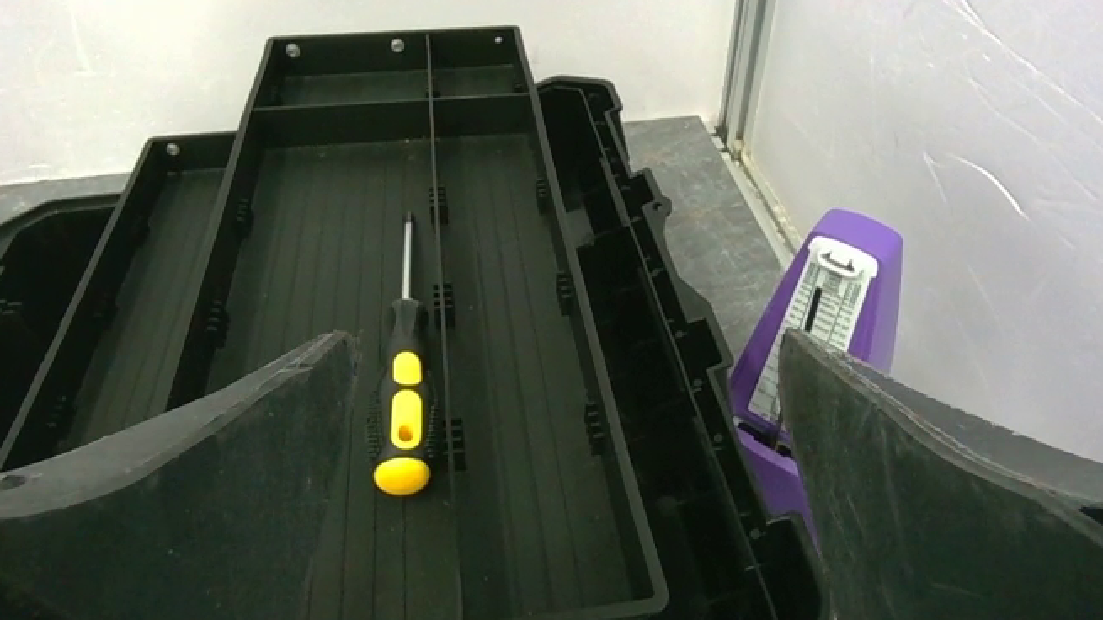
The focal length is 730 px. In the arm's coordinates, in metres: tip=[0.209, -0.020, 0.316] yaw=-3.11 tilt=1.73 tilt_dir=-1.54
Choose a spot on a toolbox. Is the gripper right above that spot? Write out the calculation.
Toolbox: at (586, 546)
Spot straight below the gripper: (577, 593)
Offset right in the image ~ 0.003 m
Offset up in the image ~ 0.015 m
Image right, in the arm's axes = (cos(yaw), sin(yaw)) = (cos(-3.11), sin(-3.11)) = (-1.000, -0.032)
Image up, in the arm's axes = (-sin(yaw), cos(yaw)) = (0.032, -1.000)
Move = offset right * image right + offset up * image up = 0.003 * (-1.000, -0.032) + 0.015 * (0.032, -1.000) = (-0.003, -0.015) m
Target = tip + move = (0.209, -0.020) + (-0.003, -0.015) = (0.206, -0.035) m
Distance to move = sqrt((-0.003)**2 + (-0.015)**2) = 0.015 m
Lined up (within 0.02 m)? 0.015 < 0.02, so yes
